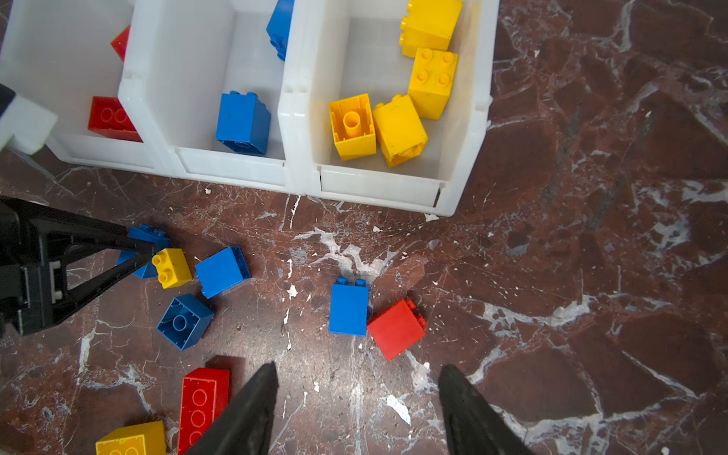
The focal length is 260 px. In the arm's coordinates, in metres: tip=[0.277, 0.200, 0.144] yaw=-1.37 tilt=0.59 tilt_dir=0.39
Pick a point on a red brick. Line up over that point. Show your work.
Red brick: at (396, 329)
Where the gripper would land: (376, 306)
Offset right in the picture ≈ 0.017 m
Offset up in the picture ≈ -0.014 m
Picture right, in the arm's axes = (cos(yaw), sin(yaw)) = (cos(-1.37), sin(-1.37)) = (0.199, -0.980)
Picture up, in the arm's axes = (-sin(yaw), cos(yaw)) = (0.980, 0.199)
Move = offset right × picture right + offset up × picture up = 0.017 × (0.199, -0.980) + (-0.014) × (0.980, 0.199) = (-0.010, -0.019) m
New position = tip + move = (0.277, 0.200) + (-0.010, -0.019) = (0.267, 0.181) m
Length of the move = √((-0.010)² + (-0.019)²) = 0.021 m
Lined up already (within 0.02 m)? 0.021 ≥ 0.02, so no
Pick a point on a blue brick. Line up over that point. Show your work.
Blue brick: at (349, 309)
Where the gripper would land: (376, 306)
Offset right in the picture ≈ -0.022 m
Offset up in the picture ≈ 0.000 m
Picture right, in the arm's axes = (cos(yaw), sin(yaw)) = (cos(-1.37), sin(-1.37)) = (0.199, -0.980)
Picture up, in the arm's axes = (-sin(yaw), cos(yaw)) = (0.980, 0.199)
Move = offset right × picture right + offset up × picture up = -0.022 × (0.199, -0.980) + 0.000 × (0.980, 0.199) = (-0.004, 0.022) m
New position = tip + move = (0.277, 0.200) + (-0.004, 0.022) = (0.273, 0.222) m
Length of the move = √((-0.004)² + 0.022²) = 0.022 m
Lined up already (within 0.02 m)? 0.022 ≥ 0.02, so no
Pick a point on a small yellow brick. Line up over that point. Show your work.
Small yellow brick: at (172, 267)
Where the gripper would land: (376, 306)
Offset right in the picture ≈ -0.186 m
Offset up in the picture ≈ 0.032 m
Picture right, in the arm's axes = (cos(yaw), sin(yaw)) = (cos(-1.37), sin(-1.37)) = (0.199, -0.980)
Picture up, in the arm's axes = (-sin(yaw), cos(yaw)) = (0.980, 0.199)
Move = offset right × picture right + offset up × picture up = -0.186 × (0.199, -0.980) + 0.032 × (0.980, 0.199) = (-0.006, 0.189) m
New position = tip + move = (0.277, 0.200) + (-0.006, 0.189) = (0.271, 0.389) m
Length of the move = √((-0.006)² + 0.189²) = 0.189 m
Lined up already (within 0.02 m)? 0.189 ≥ 0.02, so no
